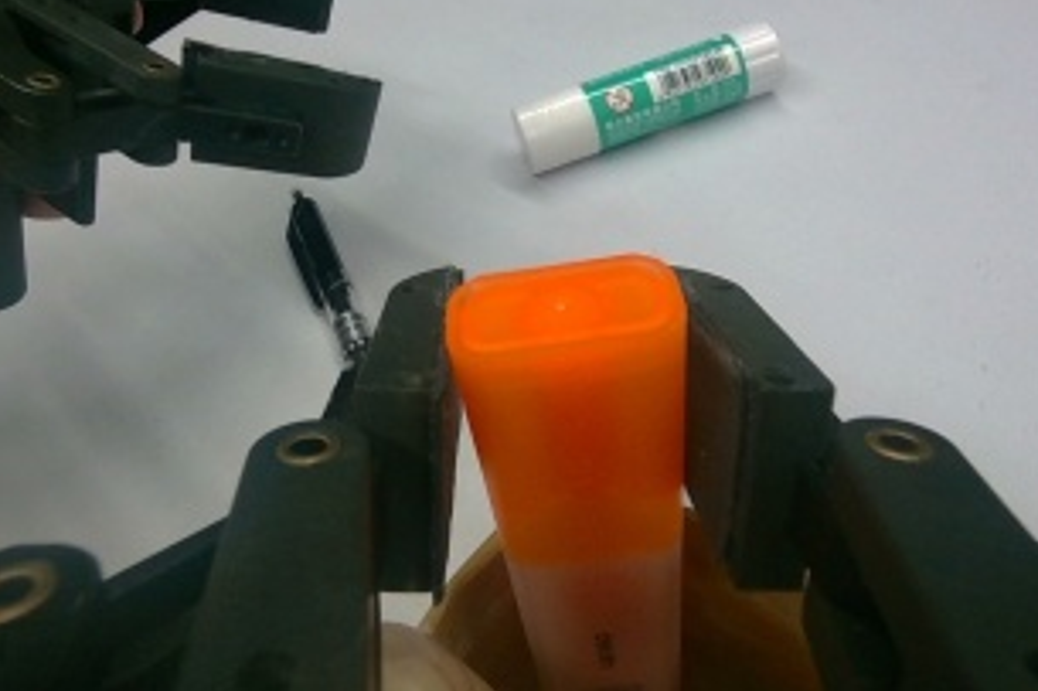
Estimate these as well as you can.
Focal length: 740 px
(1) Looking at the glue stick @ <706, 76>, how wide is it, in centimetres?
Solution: 2.3 centimetres or so.
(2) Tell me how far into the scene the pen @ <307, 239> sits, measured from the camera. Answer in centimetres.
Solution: I'd estimate 27.3 centimetres.
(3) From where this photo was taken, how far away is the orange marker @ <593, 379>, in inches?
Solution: Roughly 2.7 inches from the viewpoint.
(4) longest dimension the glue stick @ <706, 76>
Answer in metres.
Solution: 0.096 metres, roughly.
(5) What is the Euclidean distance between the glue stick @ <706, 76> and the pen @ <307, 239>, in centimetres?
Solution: My estimate is 15.4 centimetres.
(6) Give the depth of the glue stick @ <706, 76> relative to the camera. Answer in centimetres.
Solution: Somewhere near 25.7 centimetres.
